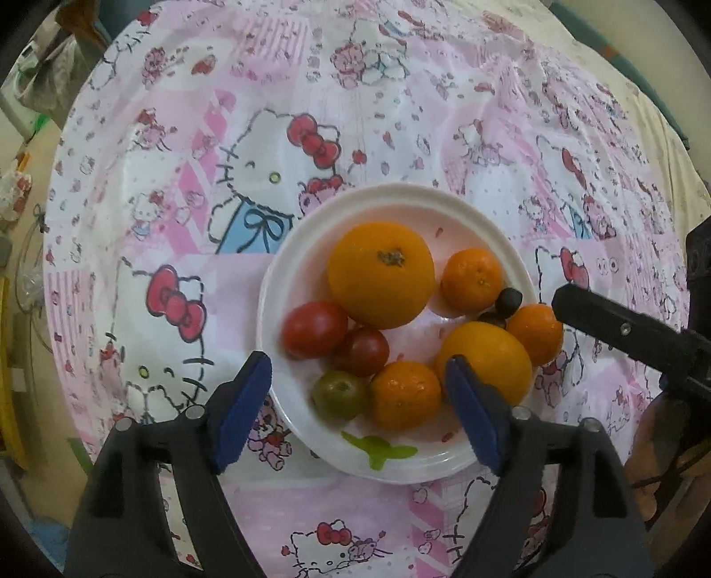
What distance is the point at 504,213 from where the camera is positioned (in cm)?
21.3

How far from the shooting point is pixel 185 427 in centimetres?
6.3

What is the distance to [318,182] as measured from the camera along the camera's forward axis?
0.187 m

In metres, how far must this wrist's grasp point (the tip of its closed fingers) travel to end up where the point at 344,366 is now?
0.023

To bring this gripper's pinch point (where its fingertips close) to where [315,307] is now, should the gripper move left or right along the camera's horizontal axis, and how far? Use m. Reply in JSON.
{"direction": "left", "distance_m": 0.022}

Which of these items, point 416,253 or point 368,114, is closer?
point 416,253

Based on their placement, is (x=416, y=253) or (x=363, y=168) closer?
(x=416, y=253)

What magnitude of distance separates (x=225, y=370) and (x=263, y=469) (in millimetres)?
68

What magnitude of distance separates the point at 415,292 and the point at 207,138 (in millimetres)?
194

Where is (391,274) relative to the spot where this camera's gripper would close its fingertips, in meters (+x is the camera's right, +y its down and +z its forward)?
(0.017, -0.040, 0.004)

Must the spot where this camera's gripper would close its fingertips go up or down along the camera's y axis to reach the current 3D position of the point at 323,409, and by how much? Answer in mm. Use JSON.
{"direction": "down", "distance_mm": 34}

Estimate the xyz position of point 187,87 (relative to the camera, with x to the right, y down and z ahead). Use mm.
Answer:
(-161, -187, 170)

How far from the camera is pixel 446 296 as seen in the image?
0.184m

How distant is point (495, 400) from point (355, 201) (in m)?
0.140

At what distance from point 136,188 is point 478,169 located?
0.283m

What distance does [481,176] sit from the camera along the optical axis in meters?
0.219

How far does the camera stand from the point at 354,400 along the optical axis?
0.138 m

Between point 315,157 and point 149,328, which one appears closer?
point 149,328

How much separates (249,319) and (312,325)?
0.043 meters

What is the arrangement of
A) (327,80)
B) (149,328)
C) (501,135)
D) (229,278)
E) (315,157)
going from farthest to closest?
(501,135) > (327,80) > (315,157) > (229,278) > (149,328)

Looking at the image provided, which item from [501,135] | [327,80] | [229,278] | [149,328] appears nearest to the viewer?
[149,328]

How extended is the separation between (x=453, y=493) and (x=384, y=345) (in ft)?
0.445

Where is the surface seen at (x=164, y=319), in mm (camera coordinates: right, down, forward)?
(-111, 20, 129)

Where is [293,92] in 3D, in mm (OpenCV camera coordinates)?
(-59, -179, 204)

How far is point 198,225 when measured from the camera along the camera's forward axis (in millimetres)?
157

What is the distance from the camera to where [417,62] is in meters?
0.238

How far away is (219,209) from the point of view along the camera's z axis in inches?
6.47
